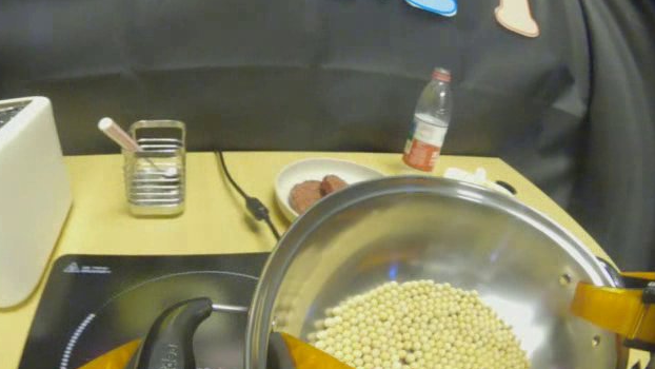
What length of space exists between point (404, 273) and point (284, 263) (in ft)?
0.442

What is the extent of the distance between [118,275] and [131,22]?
17.35 inches

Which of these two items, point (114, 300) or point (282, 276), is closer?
point (282, 276)

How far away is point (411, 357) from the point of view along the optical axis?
0.652ft

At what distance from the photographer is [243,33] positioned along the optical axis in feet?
1.653

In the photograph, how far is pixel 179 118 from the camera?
53.2 centimetres

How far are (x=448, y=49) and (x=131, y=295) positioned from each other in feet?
2.592

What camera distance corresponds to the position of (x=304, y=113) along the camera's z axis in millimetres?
634

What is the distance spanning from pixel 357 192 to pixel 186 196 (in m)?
0.321

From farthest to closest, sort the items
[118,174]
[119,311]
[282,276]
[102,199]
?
1. [118,174]
2. [102,199]
3. [119,311]
4. [282,276]

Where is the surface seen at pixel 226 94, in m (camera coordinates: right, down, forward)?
(-0.166, -0.180, 0.548)

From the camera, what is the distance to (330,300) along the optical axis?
22.0cm

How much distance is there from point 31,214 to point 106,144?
300 mm

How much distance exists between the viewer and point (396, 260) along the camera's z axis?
26.0 centimetres

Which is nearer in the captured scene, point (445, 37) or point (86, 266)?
point (86, 266)

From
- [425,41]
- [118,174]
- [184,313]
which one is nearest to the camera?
[184,313]

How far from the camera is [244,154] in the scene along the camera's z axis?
610 mm

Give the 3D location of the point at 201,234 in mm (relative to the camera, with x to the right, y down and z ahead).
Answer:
(-155, 72, 394)

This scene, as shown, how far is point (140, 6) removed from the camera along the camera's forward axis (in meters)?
0.401

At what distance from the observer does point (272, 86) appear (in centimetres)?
57.8

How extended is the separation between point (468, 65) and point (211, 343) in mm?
820

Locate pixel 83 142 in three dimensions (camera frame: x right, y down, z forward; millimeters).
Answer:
(-418, -91, 472)
